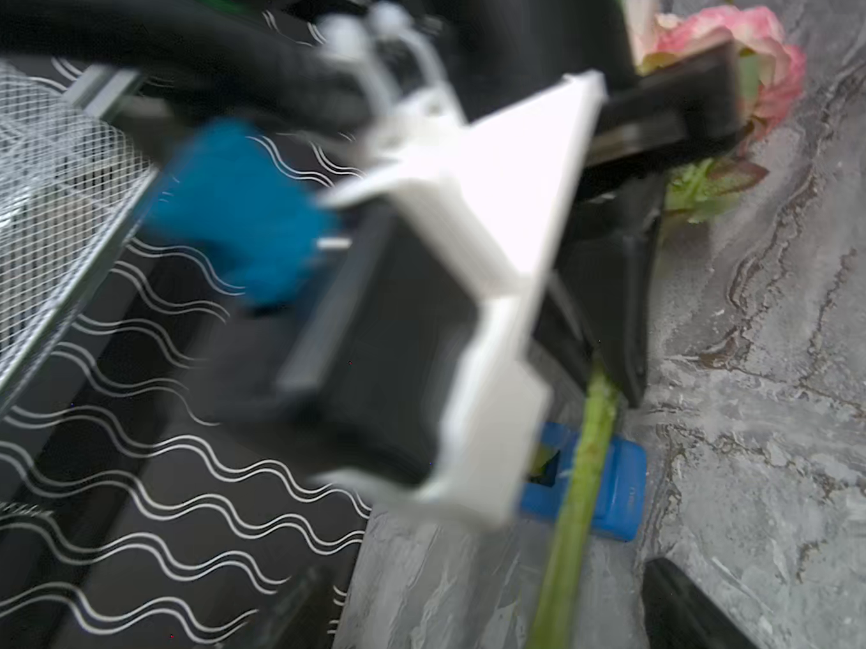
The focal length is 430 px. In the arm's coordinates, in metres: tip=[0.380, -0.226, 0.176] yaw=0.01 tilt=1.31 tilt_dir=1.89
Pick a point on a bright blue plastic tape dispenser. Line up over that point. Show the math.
Bright blue plastic tape dispenser: pixel (620, 490)
Spot straight below the gripper: (785, 623)
Gap right in the picture: about -0.050 m
Gap up in the picture: about 0.059 m
Picture right, in the arm's axes = (cos(yaw), sin(yaw)) = (cos(0.01), sin(0.01)) = (1.000, 0.010)
Picture up, in the arm's axes = (-sin(yaw), cos(yaw)) = (-0.010, 1.000)
Move = gap right * picture right + gap up * picture up = -0.050 * (1.000, 0.010) + 0.059 * (-0.010, 1.000) = (-0.051, 0.058) m
New position = tip + move = (0.380, -0.226) + (-0.051, 0.058) = (0.329, -0.168) m
Length of the move = sqrt((-0.051)^2 + 0.058^2) = 0.077 m
Lined up to begin with (within 0.02 m)? 0.077 >= 0.02, so no
